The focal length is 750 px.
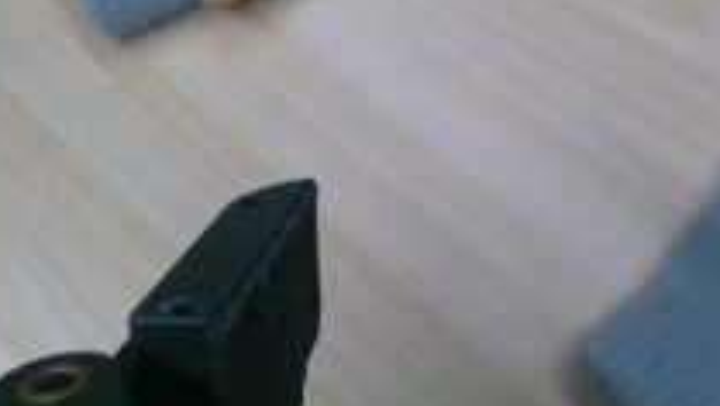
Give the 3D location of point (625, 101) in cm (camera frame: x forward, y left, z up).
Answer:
(18.0, -6.6, 2.5)

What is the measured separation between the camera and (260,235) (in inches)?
3.40

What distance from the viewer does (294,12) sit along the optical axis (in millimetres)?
202

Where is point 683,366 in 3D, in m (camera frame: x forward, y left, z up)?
(0.140, -0.063, -0.032)

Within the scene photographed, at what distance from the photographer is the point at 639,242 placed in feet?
0.54

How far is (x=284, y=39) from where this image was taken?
0.20 meters

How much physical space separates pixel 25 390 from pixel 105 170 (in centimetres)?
12.8

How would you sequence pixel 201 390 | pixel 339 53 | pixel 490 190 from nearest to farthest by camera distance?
1. pixel 201 390
2. pixel 490 190
3. pixel 339 53

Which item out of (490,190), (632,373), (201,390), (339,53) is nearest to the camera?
(201,390)

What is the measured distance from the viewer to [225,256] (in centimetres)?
8.2

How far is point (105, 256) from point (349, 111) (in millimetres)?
66

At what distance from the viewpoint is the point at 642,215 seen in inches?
6.60

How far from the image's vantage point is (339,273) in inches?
6.77

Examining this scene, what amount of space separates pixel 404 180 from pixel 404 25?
45 mm

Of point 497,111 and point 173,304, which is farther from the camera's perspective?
point 497,111

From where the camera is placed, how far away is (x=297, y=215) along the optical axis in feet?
0.31

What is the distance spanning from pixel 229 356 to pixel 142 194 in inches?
4.84

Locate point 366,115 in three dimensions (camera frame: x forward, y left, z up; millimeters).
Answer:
(187, -2, 22)

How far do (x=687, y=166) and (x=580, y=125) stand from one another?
27 mm

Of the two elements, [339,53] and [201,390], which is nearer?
[201,390]

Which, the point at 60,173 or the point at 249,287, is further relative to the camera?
the point at 60,173

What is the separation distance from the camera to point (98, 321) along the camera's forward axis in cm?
17.5

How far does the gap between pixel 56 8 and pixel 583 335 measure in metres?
0.16
